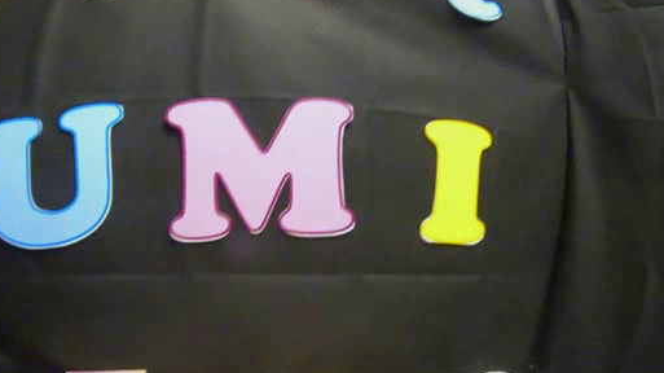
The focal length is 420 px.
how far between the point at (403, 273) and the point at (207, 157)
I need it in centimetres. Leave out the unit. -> 47.1
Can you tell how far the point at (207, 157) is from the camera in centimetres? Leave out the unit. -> 79.3
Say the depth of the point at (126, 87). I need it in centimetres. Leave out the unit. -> 77.3
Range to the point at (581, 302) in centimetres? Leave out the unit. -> 85.7
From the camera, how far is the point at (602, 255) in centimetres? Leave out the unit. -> 83.7
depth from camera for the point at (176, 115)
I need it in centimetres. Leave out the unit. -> 78.7
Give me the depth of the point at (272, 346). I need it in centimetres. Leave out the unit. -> 78.9
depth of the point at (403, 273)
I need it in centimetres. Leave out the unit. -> 85.1
